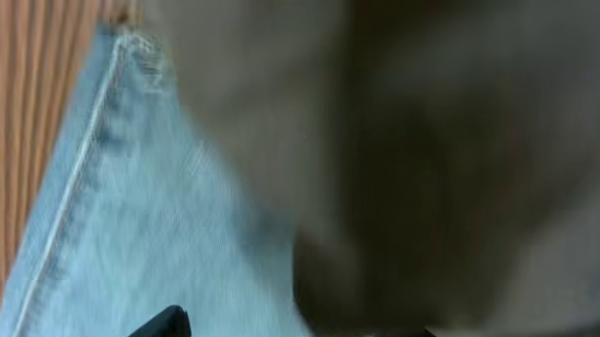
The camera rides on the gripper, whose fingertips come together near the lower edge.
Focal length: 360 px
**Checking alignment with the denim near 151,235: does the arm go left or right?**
left

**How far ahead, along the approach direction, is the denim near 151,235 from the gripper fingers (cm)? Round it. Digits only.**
5

